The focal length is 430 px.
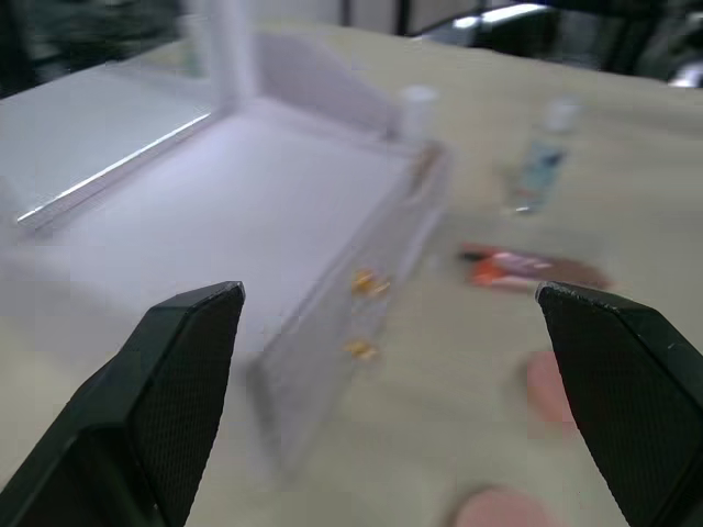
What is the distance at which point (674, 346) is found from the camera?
6.6cm

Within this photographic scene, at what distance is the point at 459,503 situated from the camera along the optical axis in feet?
0.726

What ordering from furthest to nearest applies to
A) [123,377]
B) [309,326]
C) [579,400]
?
[309,326], [579,400], [123,377]

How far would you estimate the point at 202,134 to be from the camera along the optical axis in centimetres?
26.8

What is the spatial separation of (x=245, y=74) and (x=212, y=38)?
0.026m

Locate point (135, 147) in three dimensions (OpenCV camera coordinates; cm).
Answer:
(-12.1, -6.3, 24.5)

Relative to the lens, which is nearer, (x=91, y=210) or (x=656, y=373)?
(x=656, y=373)

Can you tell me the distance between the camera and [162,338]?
67 millimetres

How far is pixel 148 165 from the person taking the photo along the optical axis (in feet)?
0.795

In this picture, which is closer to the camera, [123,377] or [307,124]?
[123,377]

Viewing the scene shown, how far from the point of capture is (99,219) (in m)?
0.211

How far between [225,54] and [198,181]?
0.083 metres

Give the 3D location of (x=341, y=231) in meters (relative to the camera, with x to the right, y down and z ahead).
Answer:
(-0.003, -0.013, 0.211)

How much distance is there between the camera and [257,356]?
0.505 feet

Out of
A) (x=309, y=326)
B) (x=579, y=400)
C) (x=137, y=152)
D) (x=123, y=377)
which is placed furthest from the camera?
(x=137, y=152)

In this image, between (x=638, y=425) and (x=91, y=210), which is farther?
(x=91, y=210)

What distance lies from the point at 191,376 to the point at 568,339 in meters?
0.072

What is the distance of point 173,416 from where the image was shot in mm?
64

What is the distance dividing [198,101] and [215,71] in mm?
25

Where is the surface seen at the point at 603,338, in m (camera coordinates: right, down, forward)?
(0.046, 0.014, 0.076)

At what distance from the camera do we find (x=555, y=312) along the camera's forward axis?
0.092 metres

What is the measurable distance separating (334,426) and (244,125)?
19.7cm
